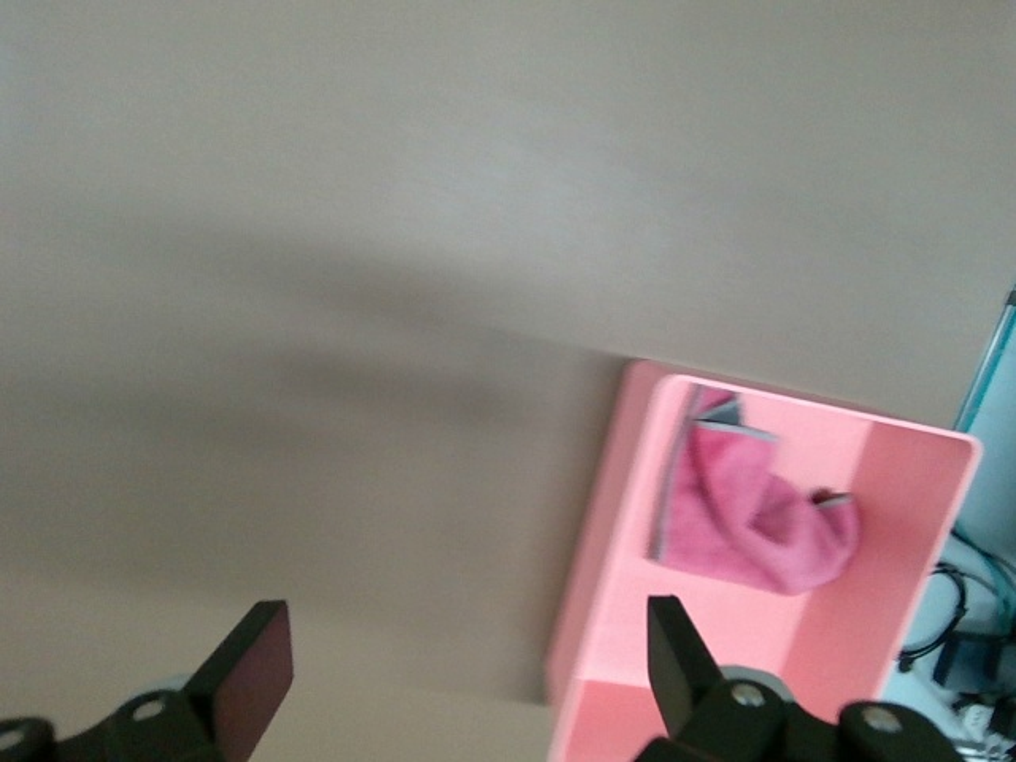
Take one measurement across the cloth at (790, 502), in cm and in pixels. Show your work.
True span ~ 17.1 cm
Opposite edges: (669, 472), (858, 519)
Span in the image = sqrt((858 - 669)**2 + (519 - 472)**2) = 195 px
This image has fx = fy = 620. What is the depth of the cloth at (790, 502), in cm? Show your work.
Distance from the camera = focal length * true span / span in the image = 620 * 17.1 / 195 = 54.4 cm
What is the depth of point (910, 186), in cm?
49.4
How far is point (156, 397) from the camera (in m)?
0.476
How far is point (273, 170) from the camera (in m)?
0.448
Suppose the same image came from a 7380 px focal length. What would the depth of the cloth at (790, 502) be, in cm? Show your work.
Distance from the camera = focal length * true span / span in the image = 7380 * 17.1 / 195 = 647.2 cm
